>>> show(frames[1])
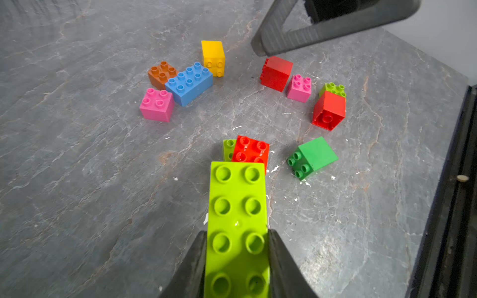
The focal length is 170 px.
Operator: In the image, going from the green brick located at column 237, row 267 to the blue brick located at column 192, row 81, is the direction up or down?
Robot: up
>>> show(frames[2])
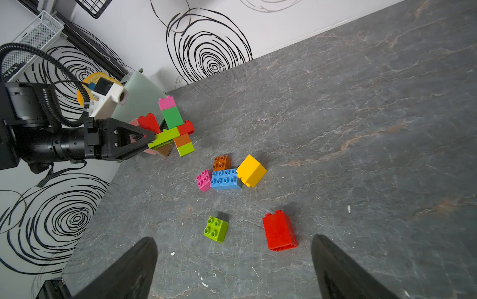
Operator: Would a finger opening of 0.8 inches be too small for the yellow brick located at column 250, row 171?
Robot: yes
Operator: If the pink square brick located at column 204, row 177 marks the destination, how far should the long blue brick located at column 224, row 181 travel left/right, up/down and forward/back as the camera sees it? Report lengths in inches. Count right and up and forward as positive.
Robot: -1.7, 0.0, 1.2
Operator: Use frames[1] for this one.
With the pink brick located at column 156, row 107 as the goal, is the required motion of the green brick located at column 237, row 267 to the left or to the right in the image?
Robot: left
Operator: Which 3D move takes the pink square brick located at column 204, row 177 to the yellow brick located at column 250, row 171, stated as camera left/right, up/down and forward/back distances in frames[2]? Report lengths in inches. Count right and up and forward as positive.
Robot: 3.6, 0.9, -2.5
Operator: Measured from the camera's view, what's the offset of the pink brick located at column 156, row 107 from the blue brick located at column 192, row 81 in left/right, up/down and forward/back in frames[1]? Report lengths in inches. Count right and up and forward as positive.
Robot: -1.5, -1.5, -0.9
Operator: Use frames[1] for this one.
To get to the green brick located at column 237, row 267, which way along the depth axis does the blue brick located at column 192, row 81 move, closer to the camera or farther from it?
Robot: closer
